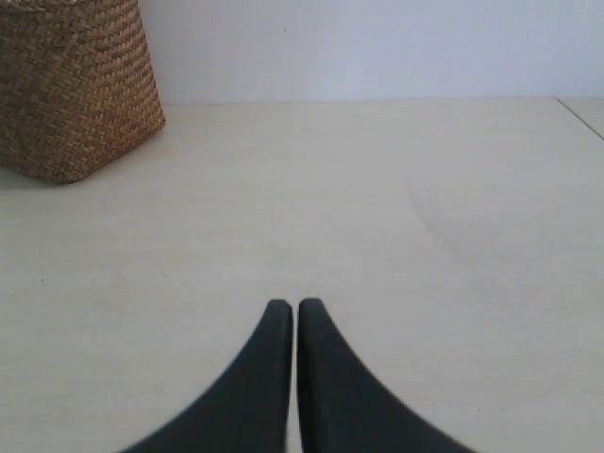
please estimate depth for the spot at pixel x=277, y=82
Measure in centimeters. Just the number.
63.6

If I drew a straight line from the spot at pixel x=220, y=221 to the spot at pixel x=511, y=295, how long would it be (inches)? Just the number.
10.1

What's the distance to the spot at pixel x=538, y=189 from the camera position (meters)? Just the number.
0.468

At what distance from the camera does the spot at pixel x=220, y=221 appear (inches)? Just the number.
17.3

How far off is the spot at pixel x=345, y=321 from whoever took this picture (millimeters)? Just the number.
339

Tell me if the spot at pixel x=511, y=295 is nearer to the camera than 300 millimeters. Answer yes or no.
No

